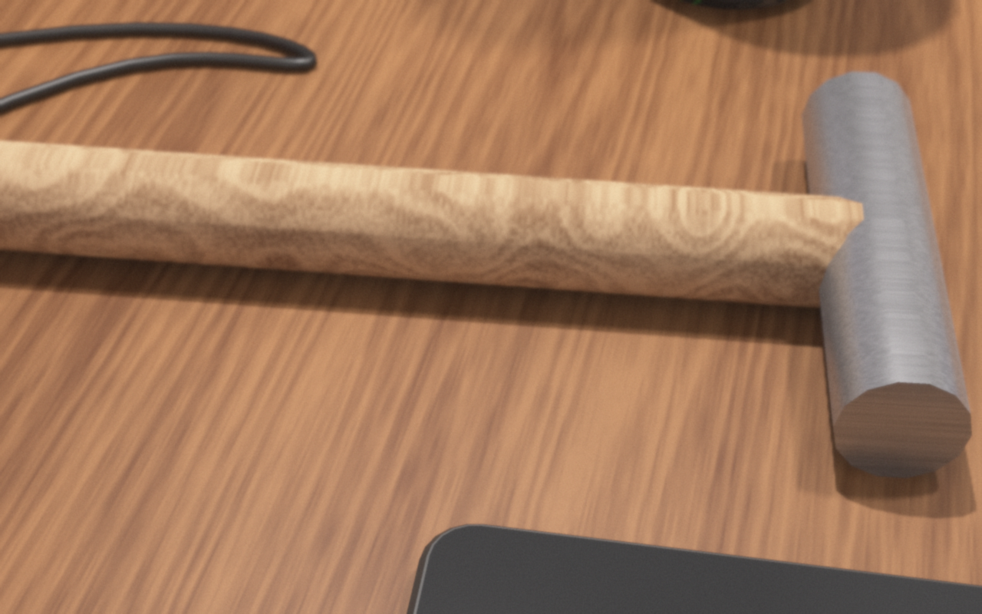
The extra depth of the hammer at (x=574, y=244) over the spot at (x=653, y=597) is 59 millimeters.
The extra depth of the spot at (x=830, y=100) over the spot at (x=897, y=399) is 75 millimeters.
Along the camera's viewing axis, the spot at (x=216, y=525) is 309 millimeters out.
